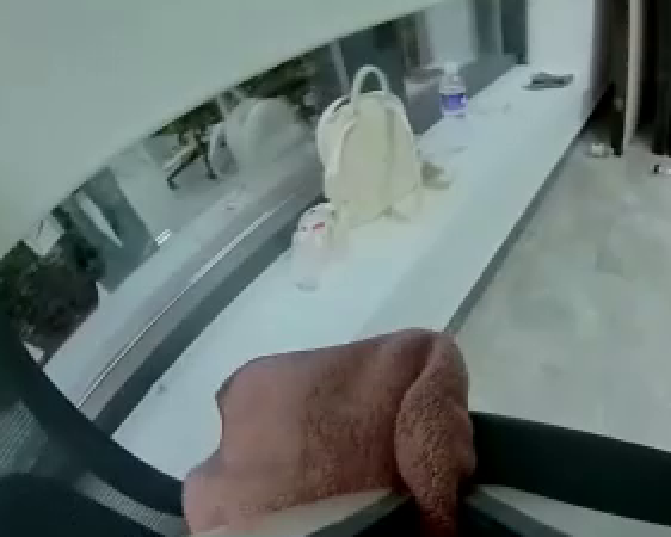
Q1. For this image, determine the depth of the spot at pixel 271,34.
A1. 52.5cm

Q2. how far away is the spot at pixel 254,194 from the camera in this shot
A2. 94.9cm

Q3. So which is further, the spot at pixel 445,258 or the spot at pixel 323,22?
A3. The spot at pixel 445,258

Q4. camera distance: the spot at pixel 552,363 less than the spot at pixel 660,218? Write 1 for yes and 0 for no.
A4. 1

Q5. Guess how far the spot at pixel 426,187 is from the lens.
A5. 84.4cm

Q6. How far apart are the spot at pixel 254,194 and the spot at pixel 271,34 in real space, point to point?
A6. 46.7cm

